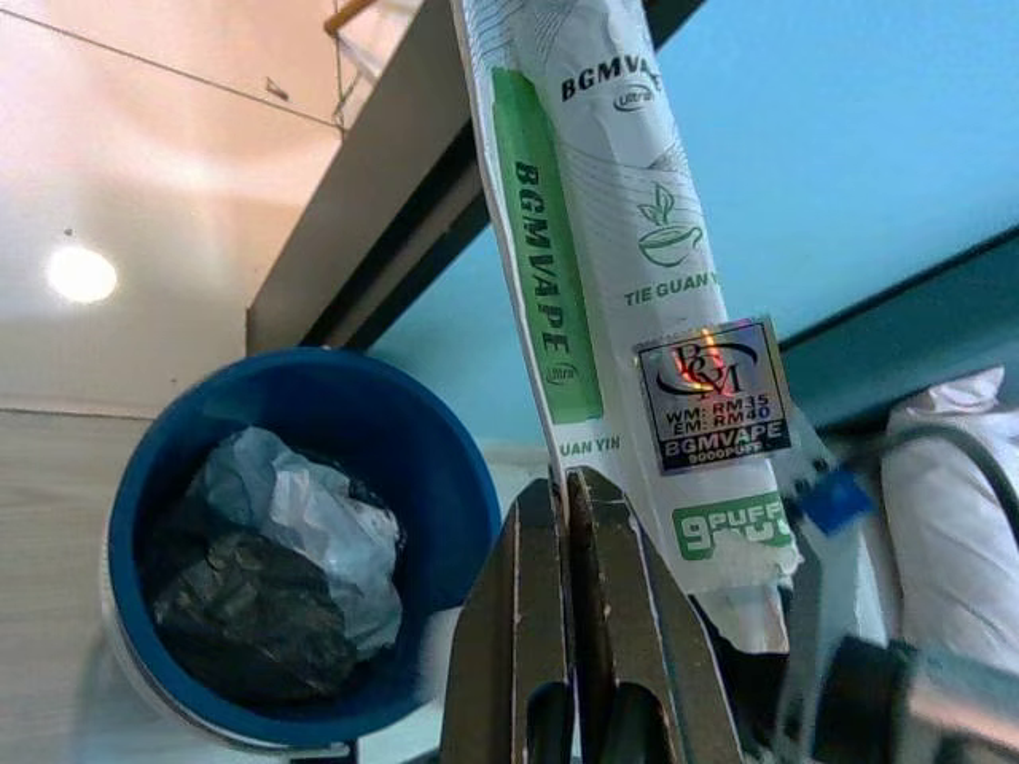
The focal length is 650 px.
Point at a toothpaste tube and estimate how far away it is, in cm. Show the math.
Position in the image: (659, 393)
Edge pixels: (523, 349), (721, 300)
Size in pixels = √((721 − 523)² + (349 − 300)²) = 204 px
Actual size ≈ 3.9 cm
Depth = focal length × actual size ÷ size in pixels = 650 × 3.9 ÷ 204 = 12.4 cm
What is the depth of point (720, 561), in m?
0.12
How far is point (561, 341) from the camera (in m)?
0.13
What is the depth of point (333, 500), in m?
0.60
